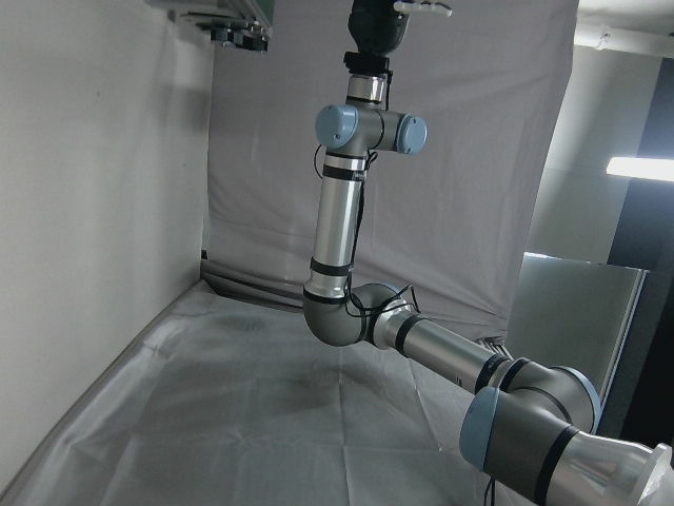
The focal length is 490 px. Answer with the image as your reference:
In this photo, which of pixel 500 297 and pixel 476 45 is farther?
pixel 500 297

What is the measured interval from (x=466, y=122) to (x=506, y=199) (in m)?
0.241

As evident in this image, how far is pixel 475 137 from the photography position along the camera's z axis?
1.325 meters

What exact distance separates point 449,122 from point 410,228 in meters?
0.306

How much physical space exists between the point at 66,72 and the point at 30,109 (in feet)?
0.313

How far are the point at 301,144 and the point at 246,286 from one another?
445 millimetres

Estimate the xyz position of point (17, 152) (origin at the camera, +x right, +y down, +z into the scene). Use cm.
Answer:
(-38.8, -12.1, 58.4)

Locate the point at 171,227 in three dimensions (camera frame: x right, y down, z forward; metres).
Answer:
(-0.399, -0.061, 1.158)

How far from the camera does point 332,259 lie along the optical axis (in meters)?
0.911

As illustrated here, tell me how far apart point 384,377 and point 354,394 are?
0.112 meters

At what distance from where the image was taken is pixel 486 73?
4.227 ft

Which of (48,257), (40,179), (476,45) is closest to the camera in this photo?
(40,179)

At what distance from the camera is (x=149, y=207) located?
101.3cm

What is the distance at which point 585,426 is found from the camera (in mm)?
734

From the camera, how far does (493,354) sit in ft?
2.833

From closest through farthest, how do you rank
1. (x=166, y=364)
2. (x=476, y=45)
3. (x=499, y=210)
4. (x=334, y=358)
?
(x=166, y=364), (x=334, y=358), (x=476, y=45), (x=499, y=210)

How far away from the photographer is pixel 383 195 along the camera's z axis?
54.11 inches

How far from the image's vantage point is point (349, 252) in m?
0.920

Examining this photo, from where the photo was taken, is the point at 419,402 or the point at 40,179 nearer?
the point at 40,179

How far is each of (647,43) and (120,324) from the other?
10.752 ft

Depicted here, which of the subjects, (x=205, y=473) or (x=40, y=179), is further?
(x=205, y=473)

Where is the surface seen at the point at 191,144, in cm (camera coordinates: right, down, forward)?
(-37.3, -27.3, 122.9)

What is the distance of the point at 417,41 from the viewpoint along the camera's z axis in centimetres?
128.3
